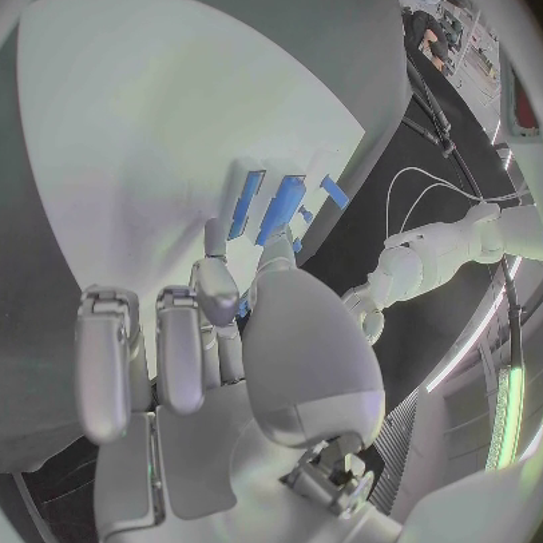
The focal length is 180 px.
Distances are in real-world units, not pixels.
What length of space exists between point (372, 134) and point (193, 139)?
1.237ft

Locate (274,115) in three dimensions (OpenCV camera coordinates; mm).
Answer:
(4, -85, 107)

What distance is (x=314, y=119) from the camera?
0.462 feet

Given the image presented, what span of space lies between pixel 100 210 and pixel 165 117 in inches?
1.82

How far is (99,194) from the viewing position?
0.177ft

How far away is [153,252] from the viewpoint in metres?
0.104

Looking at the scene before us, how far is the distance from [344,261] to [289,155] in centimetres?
75.1

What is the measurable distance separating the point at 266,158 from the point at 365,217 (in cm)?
68.9

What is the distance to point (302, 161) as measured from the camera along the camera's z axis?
0.173m

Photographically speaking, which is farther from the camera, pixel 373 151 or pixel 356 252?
pixel 356 252

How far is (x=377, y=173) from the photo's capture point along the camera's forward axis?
0.587 meters

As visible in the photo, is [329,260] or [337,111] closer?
[337,111]

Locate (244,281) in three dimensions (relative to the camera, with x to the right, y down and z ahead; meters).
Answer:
(-0.044, 0.013, 0.291)

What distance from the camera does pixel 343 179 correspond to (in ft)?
1.159

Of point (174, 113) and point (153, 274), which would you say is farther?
point (153, 274)

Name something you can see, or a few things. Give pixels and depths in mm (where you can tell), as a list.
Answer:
- white task board (137, 157): 60 mm
- black table (363, 211): 683 mm
- white cable (427, 189)

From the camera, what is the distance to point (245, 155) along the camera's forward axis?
0.113 m

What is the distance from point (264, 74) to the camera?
79mm
